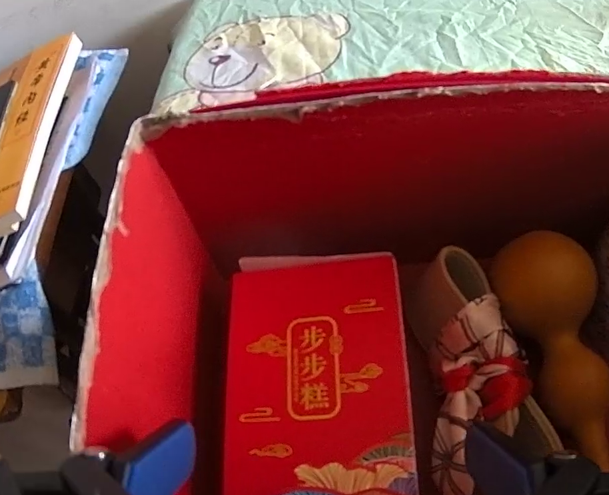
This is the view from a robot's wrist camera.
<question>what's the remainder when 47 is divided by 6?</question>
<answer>The remainder is 5.</answer>
<question>how far away is point (548,193) from the camera in this shot
(Unit: inches) Leave out the unit.</question>
<answer>9.1</answer>
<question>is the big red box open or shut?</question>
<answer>It's open, with its contents visible from above.</answer>
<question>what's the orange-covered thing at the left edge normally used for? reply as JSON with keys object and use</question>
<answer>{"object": "book", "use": "reading"}</answer>
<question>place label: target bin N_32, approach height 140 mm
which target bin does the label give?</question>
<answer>The label gives bin N_32.</answer>
<question>How far is the cloth-wrapped strap @ (476,371) from me, looking through this camera? (Unit: inches) Leave out the unit.</question>
<answer>8.0</answer>
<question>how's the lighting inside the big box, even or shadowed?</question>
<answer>Shadowed, darker toward the back wall</answer>
<question>Which is further off, the red cardboard box @ (136,278) or the red gift packet @ (320,391)?</question>
<answer>red gift packet</answer>
<question>Where along the depth axis is the brown gourd @ (556,324), counting from the camera? (Unit: inches) Leave out the unit.</question>
<answer>8.4</answer>
